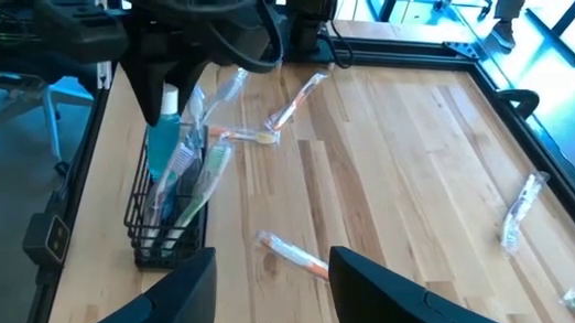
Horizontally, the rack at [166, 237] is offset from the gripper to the left.
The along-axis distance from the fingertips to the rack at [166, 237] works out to 0.25 meters.
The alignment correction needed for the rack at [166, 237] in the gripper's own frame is 0.10 meters to the left and 0.12 meters down.
